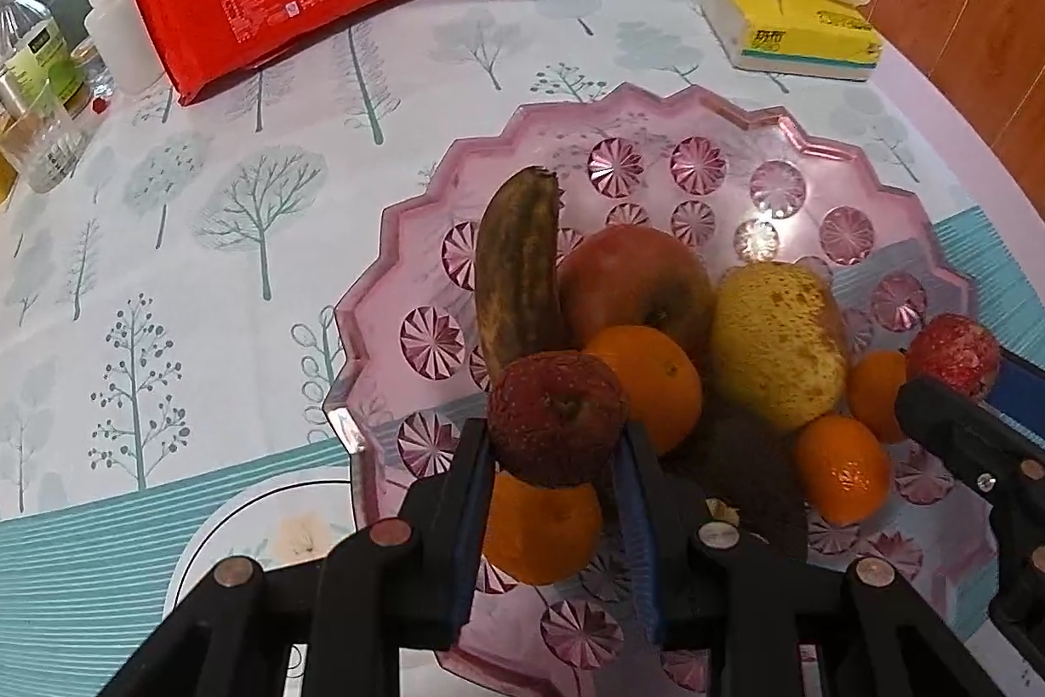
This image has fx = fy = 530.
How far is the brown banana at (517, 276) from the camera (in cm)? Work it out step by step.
True span ≈ 2.9 cm
Endpoints: (475, 279), (556, 274)
Apparent span = √((556 − 475)² + (279 − 274)²) = 81 px
Distance from the camera = focal length × true span ÷ apparent span = 530 × 2.9 ÷ 81 = 19.0 cm
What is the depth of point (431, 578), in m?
0.073
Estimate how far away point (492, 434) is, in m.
0.110
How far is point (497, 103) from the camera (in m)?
0.338
